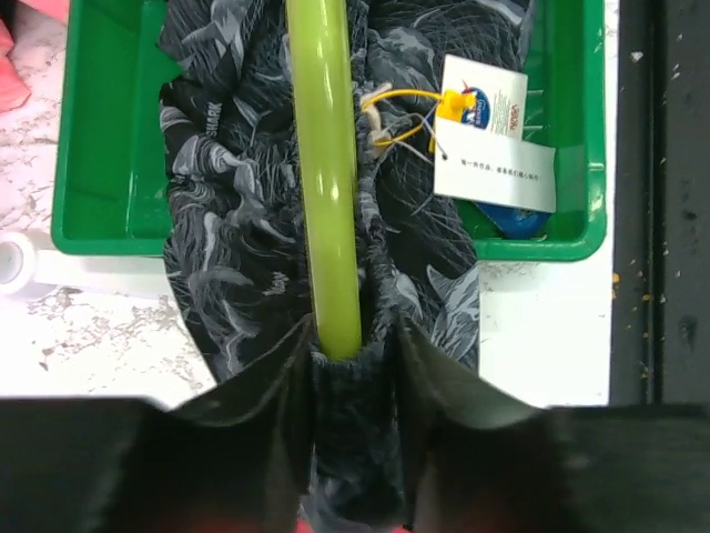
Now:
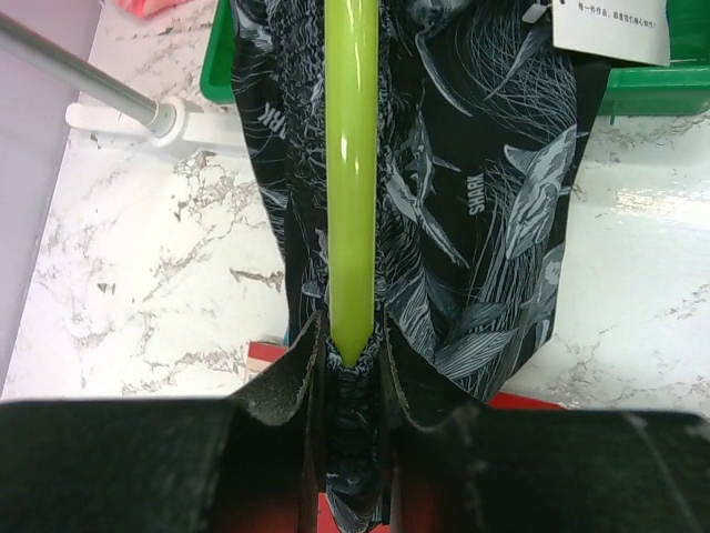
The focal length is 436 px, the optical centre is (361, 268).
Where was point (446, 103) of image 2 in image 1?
hidden
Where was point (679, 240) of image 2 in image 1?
[549, 358]
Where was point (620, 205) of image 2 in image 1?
[499, 330]
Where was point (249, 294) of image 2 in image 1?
hidden
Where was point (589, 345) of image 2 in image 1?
hidden
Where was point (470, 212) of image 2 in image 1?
hidden
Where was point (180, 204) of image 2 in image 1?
[45, 351]
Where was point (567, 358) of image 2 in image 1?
hidden
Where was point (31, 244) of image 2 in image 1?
out of view
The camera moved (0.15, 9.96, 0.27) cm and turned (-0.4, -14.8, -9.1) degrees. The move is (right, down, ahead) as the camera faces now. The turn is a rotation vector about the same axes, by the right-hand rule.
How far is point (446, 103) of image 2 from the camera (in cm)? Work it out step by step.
In image 1: hidden, so can't triangulate
Depth by eye ≈ 21.7 cm
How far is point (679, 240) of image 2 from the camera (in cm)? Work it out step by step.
In image 1: (549, 358)
Lens distortion: small
With the camera's turn undone = (549, 358) rotated by (0.4, 14.8, 9.1) degrees = (681, 412)
Shift in y = 412 - 240 = 172 px
Pixels from centre = 412 - 268 = 144 px
Depth = (focal length * move down - pixels from centre * move ahead) / shift = (436 * 9.96 - 144 * 0.27) / 172 = (4342.56 - 38.88) / 172 = 4303.68 / 172 = 25.0 cm
